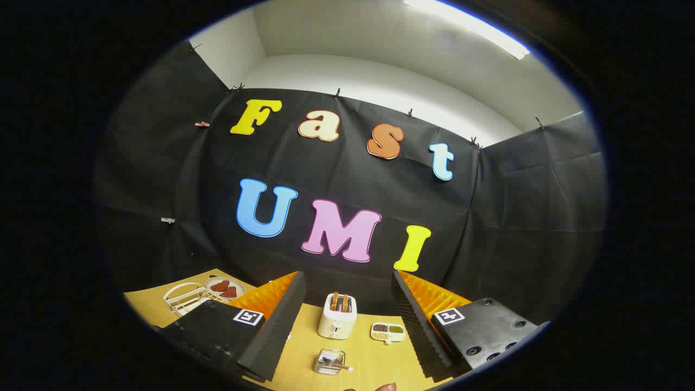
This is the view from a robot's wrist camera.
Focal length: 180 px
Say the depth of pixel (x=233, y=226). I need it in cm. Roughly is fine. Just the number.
80
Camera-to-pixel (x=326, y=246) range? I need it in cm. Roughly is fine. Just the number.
86
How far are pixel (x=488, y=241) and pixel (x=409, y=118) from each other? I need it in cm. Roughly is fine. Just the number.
106
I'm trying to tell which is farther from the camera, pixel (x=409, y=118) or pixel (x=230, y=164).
pixel (x=409, y=118)
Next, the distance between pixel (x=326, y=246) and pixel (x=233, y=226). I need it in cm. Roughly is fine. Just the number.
52
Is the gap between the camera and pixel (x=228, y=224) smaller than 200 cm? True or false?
true
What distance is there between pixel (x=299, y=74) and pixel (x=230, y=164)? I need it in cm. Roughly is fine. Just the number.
115
